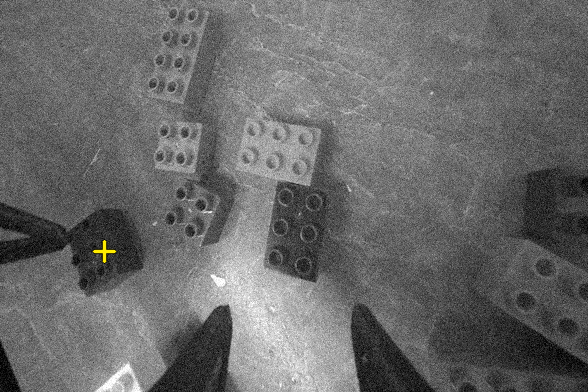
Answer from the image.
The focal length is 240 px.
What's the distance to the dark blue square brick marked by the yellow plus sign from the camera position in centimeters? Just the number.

16.2

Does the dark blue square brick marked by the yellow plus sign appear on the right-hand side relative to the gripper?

No

